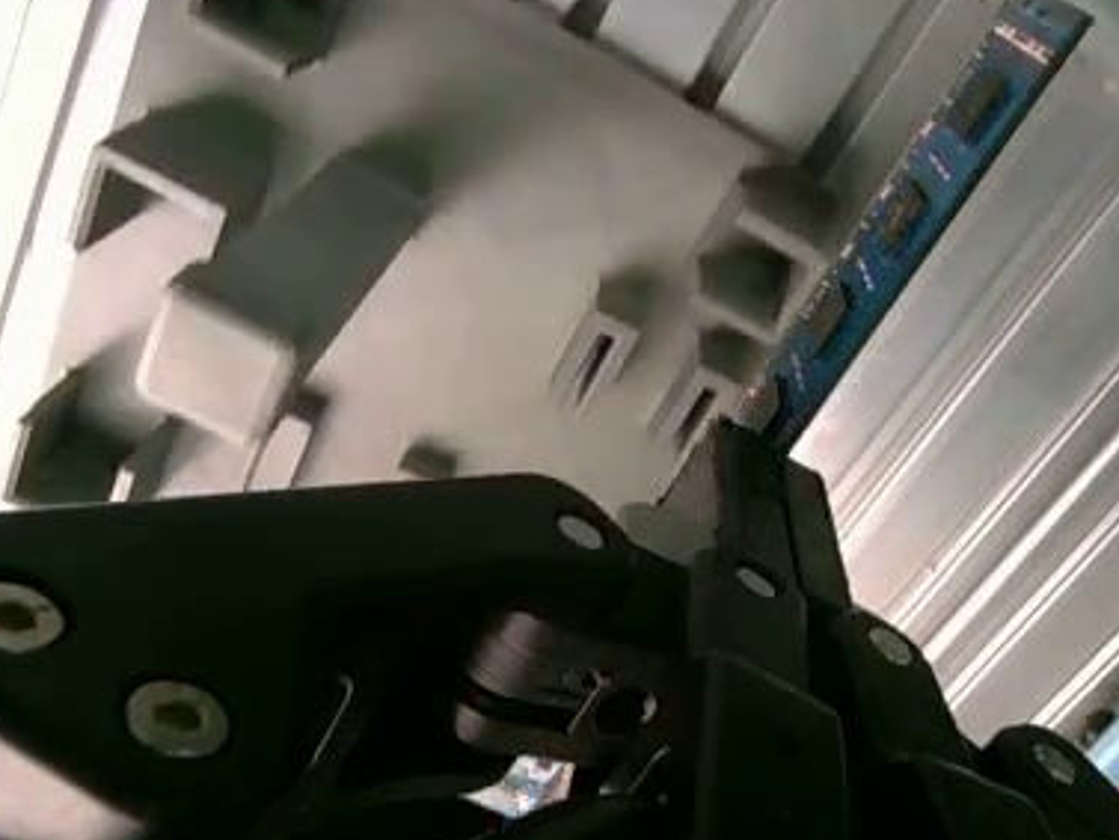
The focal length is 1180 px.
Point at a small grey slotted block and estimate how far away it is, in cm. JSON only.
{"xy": [200, 152], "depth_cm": 32.8}
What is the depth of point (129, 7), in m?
0.33
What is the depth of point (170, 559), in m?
0.09
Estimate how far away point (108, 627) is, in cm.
7.8
